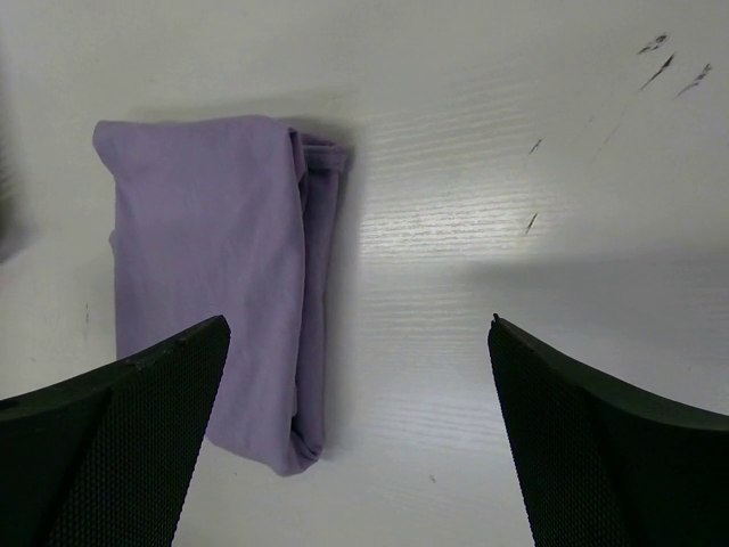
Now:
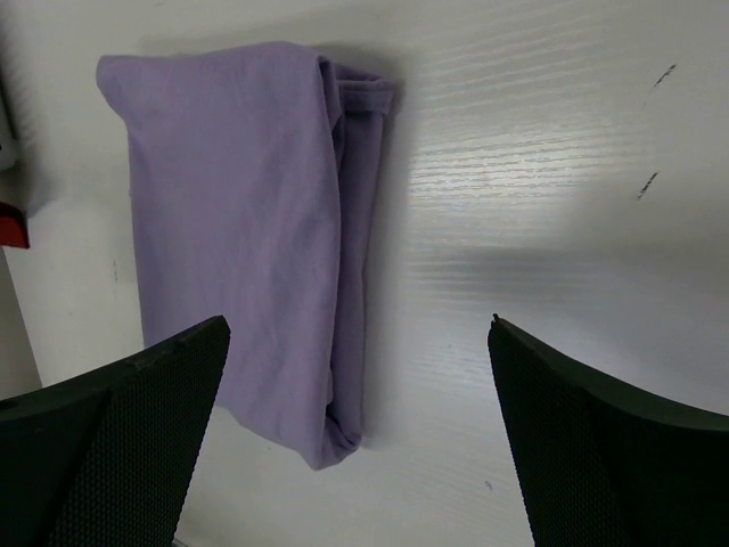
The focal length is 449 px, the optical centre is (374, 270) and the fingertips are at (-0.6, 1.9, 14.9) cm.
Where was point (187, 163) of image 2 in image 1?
[172, 210]
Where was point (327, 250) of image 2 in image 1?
[294, 278]
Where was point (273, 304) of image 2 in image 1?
[247, 327]
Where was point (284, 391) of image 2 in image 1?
[254, 405]
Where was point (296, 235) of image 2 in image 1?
[268, 266]
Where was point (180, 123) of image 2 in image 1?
[168, 177]
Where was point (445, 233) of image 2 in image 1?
[390, 264]
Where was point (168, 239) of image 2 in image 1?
[148, 277]
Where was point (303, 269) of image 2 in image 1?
[273, 295]
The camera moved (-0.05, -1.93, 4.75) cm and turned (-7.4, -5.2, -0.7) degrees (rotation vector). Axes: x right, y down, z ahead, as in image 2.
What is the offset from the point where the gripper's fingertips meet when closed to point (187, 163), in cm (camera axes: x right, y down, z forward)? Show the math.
Match in image 1: (172, 210)
Lens distortion: small
With the camera's turn undone = (172, 210) rotated by (7.4, 5.2, 0.7) degrees = (216, 151)
Parallax in x = 216 - 187 = 29 px
Pixels from centre = 216 - 374 = -158 px
Depth = (focal length * move right - pixels from centre * move ahead) / parallax = (449 * (-0.05) - (-158) * 4.75) / 29 = (-22.45 - (-750.5)) / 29 = 728.05 / 29 = 25.1 cm
Right of the camera = (x - centre x) * depth / focal length = (187 - 374) * 25.1 / 449 = -10.5 cm
Down from the camera = (y - centre y) * depth / focal length = (163 - 270) * 25.1 / 449 = -6.0 cm
From the fingertips = (right, down, depth) - fingertips = (-10.5, -6.0, 25.1) - (-0.6, 1.9, 14.9) = (-9.9, -7.9, 10.2) cm
Would the fingertips close on that exact spot? no
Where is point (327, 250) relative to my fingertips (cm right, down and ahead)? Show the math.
Match in image 1: (294, 278)
Lens distortion: small
With the camera's turn undone = (294, 278) rotated by (7.4, 5.2, 0.7) degrees = (335, 219)
Parallax in y = 219 - 250 = -31 px
Pixels from centre = 219 - 270 = -51 px
Depth = (focal length * move down - pixels from centre * move ahead) / parallax = (449 * (-1.93) - (-51) * 4.75) / (-31) = (-866.57 - (-242.25)) / (-31) = -624.32 / (-31) = 20.1 cm
Right of the camera = (x - centre x) * depth / focal length = (327 - 374) * 20.1 / 449 = -2.1 cm
Down from the camera = (y - centre y) * depth / focal length = (250 - 270) * 20.1 / 449 = -0.9 cm
From the fingertips = (right, down, depth) - fingertips = (-2.1, -0.9, 20.1) - (-0.6, 1.9, 14.9) = (-1.5, -2.8, 5.2) cm
Would the fingertips close on that exact spot? no
